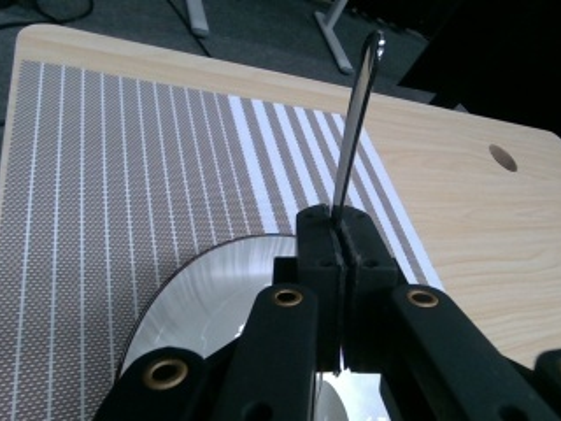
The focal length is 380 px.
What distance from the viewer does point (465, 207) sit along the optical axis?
0.398m

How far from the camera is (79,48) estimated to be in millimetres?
305

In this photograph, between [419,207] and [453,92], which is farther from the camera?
[453,92]

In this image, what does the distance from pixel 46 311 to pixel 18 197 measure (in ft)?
0.231

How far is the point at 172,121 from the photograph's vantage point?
0.297 meters

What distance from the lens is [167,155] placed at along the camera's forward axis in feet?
0.909

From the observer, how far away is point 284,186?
306 mm

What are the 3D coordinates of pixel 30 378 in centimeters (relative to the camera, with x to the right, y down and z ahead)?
(-11.2, 7.5, 17.4)

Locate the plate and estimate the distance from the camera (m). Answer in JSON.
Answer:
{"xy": [204, 297], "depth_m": 0.210}

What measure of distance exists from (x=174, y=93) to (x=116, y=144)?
0.077m

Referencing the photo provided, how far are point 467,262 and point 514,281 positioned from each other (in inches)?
2.34

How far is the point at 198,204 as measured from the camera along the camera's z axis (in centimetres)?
26.3

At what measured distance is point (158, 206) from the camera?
0.820ft

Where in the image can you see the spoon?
[358,113]

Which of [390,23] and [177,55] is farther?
[390,23]

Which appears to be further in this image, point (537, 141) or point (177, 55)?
point (537, 141)

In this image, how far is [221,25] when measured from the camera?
170.8 cm

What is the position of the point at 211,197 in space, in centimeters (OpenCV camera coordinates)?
(-4.9, -0.9, 27.1)

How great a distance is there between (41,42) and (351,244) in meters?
0.314
